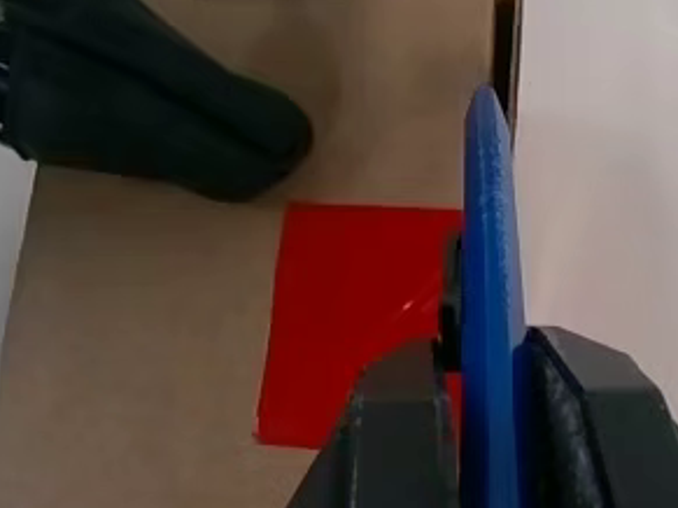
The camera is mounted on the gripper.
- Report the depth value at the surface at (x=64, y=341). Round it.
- Depth: 0.17 m.
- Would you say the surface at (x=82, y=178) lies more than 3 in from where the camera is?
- Yes
